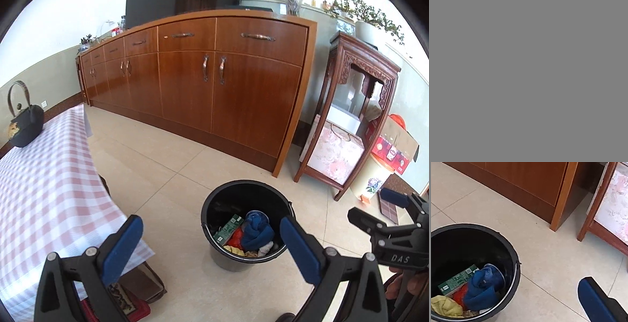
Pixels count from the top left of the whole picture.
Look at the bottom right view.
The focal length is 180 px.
1. Compute the depth of the blue cloth at (482,288) in camera coordinates. Give it in centimeters. Use a full sentence.
The blue cloth at (482,288) has a depth from the camera of 41.9 centimetres.
2. Say the depth of the green box at (458,279). Give it in centimeters. Use a full sentence.
Looking through the camera, the green box at (458,279) is about 48.6 centimetres away.
3. What margin of depth does pixel (551,273) have over the yellow cloth at (445,306)? Give it in centimeters. Use a full sentence.
Pixel (551,273) sits deeper in the scene than the yellow cloth at (445,306), by 27.2 centimetres.
4. Tell me which of pixel (569,219) and pixel (508,281) is more distant from the lens. Use a full sentence.
Of the two, pixel (569,219) and pixel (508,281), the farther is pixel (569,219).
5. Distance between the green box at (458,279) and the blue cloth at (482,288) please
Give it in centimeters. Use a full sentence.
The 3D distance between the green box at (458,279) and the blue cloth at (482,288) comes to 11.0 centimetres.
6. Does pixel (604,201) appear closer to the camera than pixel (487,192) in this picture? Reply YES or NO.
YES.
